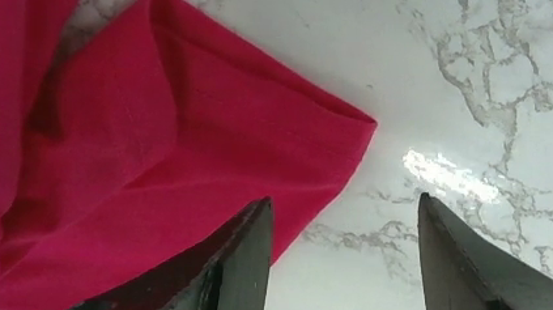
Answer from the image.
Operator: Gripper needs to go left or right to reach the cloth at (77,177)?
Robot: The side of the gripper that the cloth at (77,177) is on is the left.
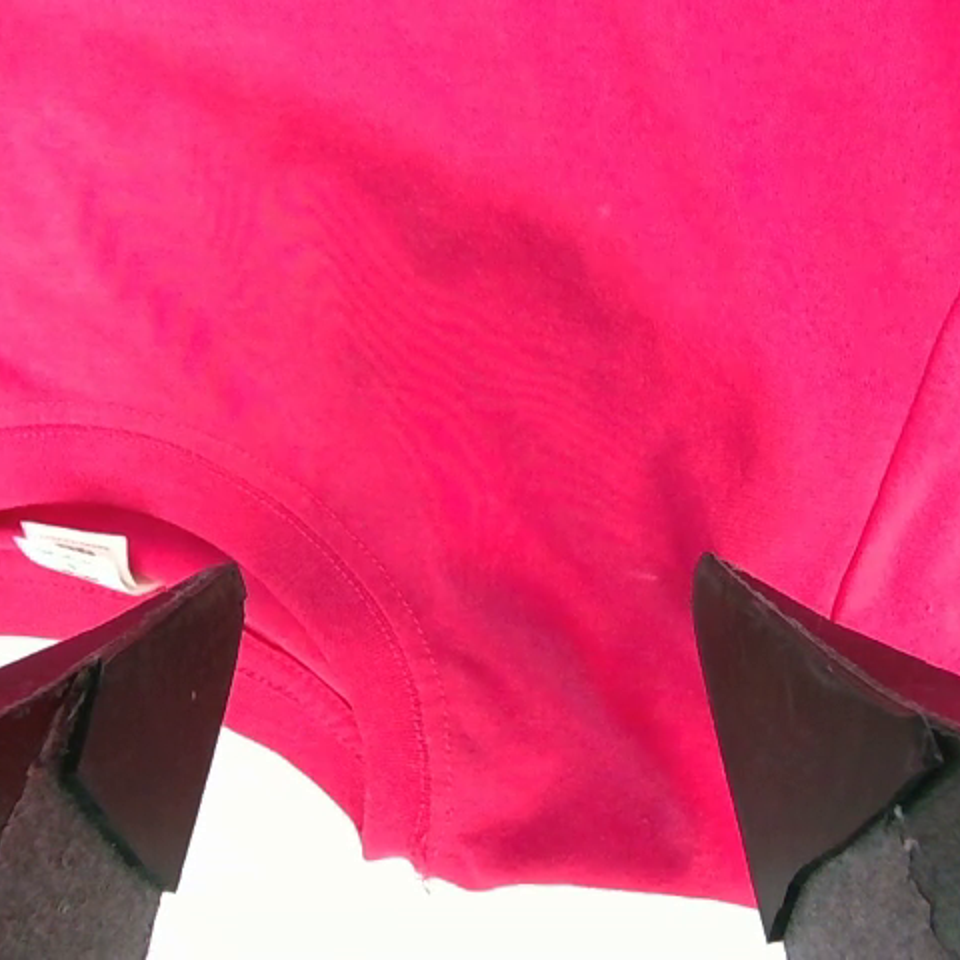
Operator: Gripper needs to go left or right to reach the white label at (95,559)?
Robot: The side of the gripper that the white label at (95,559) is on is the left.
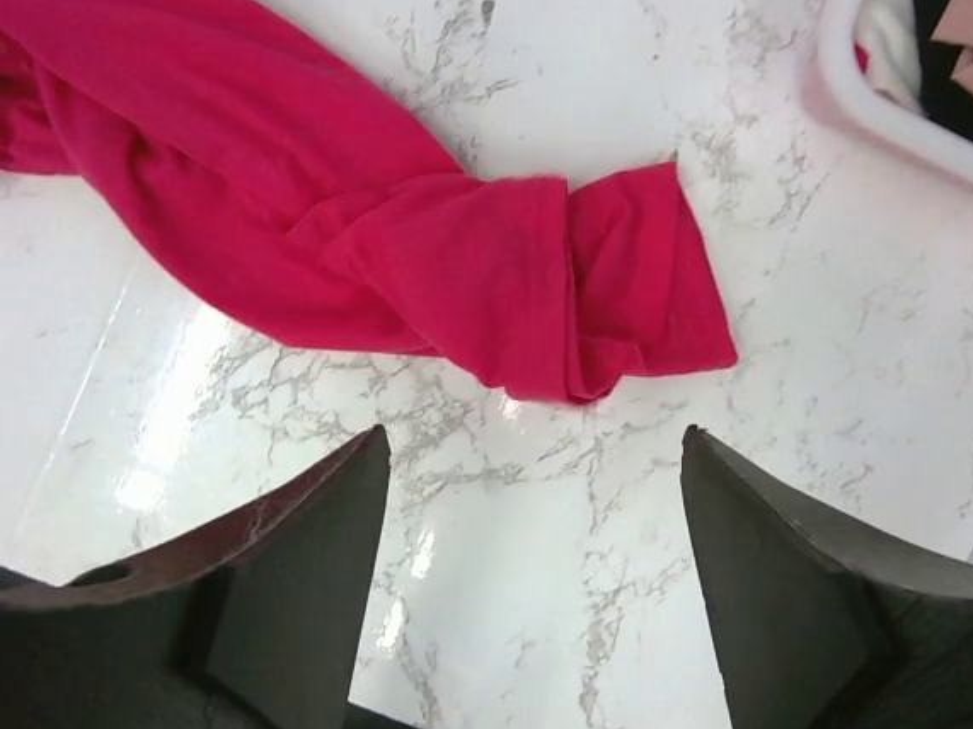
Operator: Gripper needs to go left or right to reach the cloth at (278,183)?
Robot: The side of the gripper that the cloth at (278,183) is on is the left.
